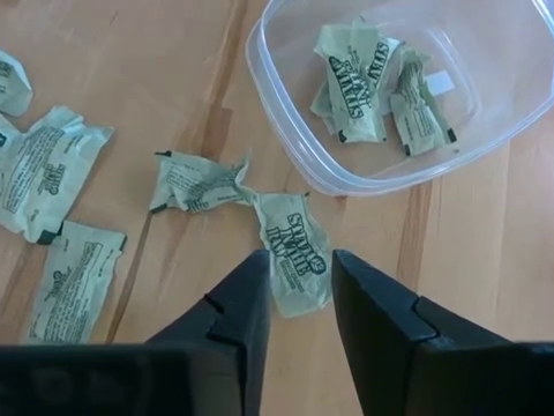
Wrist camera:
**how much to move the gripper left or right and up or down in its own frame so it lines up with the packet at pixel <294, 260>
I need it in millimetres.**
Left by 1 millimetre and down by 25 millimetres

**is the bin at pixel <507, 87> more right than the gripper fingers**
Yes

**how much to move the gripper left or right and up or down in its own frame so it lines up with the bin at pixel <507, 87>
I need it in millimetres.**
Right by 124 millimetres and up by 45 millimetres

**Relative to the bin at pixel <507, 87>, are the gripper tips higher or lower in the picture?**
Lower

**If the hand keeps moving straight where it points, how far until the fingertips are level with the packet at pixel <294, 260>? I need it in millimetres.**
52 millimetres

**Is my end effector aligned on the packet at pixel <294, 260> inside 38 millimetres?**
Yes

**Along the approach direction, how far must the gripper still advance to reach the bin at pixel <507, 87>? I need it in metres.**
0.130 metres

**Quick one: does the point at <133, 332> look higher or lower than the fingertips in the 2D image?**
Lower

